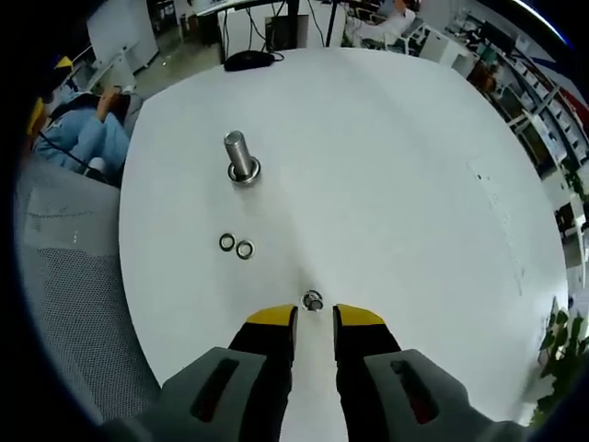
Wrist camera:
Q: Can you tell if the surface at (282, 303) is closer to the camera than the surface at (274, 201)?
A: yes
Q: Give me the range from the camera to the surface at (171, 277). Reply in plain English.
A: Estimated at 0.168 meters.
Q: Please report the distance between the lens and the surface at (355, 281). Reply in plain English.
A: 0.183 meters from the camera.
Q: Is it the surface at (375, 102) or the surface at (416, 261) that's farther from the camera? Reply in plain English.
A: That would be the surface at (375, 102).
